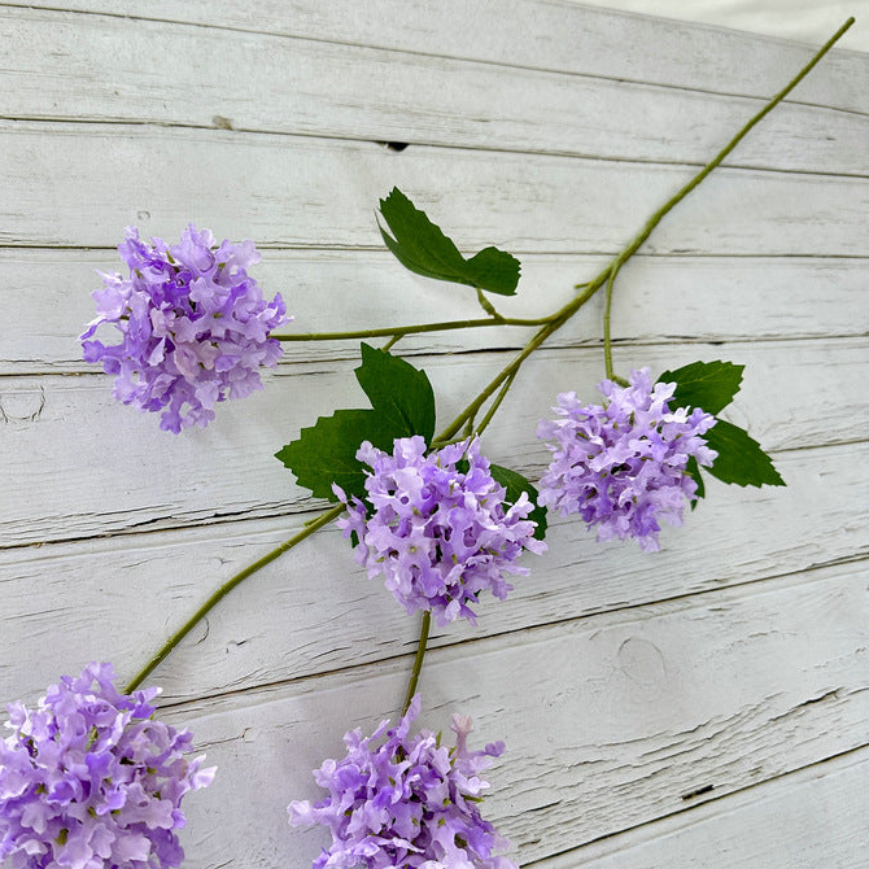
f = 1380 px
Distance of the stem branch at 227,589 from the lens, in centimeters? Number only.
56.1
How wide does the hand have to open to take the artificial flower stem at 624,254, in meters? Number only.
0.004
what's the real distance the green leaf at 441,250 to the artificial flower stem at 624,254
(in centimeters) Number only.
14.0
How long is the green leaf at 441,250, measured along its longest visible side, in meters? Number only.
0.065
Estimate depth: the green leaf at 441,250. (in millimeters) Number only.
571
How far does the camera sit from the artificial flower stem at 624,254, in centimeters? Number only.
67.2
